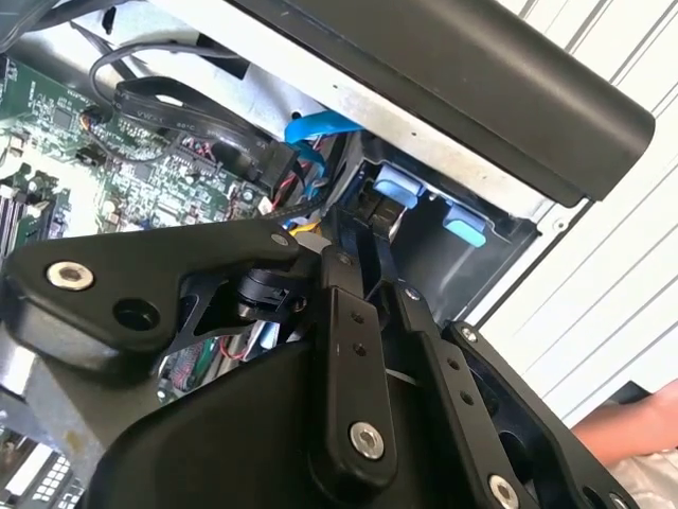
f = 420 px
Q1. What is the depth value of the black plug seen at <373, 210>? Use cm. Leave out the unit.
A1. 16.1

Q2. How far away from the viewer does pixel <484, 295> sit? Use cm. Leave out the unit.
A2. 16.4

Q3. Length of the straight line joining pixel <360, 46> and the black plug seen at <373, 210>? Use cm. Leave out the unit.
A3. 6.1

Q4. How far from the camera would you say pixel <475, 264> is? Use cm. Leave out the unit.
A4. 18.5

Q5. How far away does pixel <605, 348> sit from the point where this was shot? Use cm. Leave out the unit.
A5. 37.9

Q6. Pixel <587, 191> is how far from the camera? Use cm. Leave out the unit.
A6. 13.5

